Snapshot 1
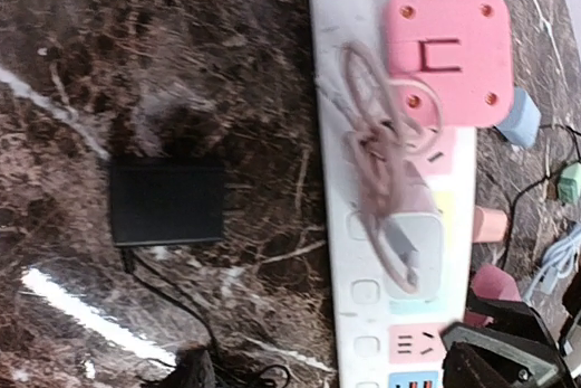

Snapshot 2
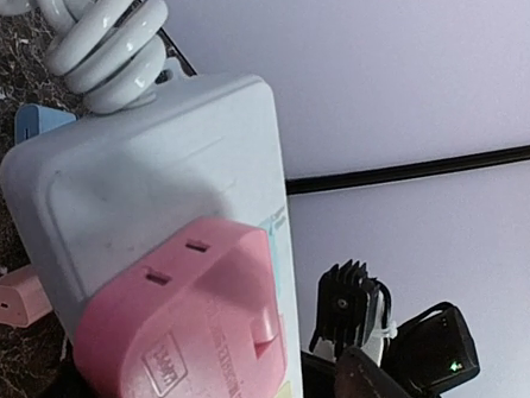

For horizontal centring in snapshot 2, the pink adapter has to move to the right.
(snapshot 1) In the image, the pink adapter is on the right.
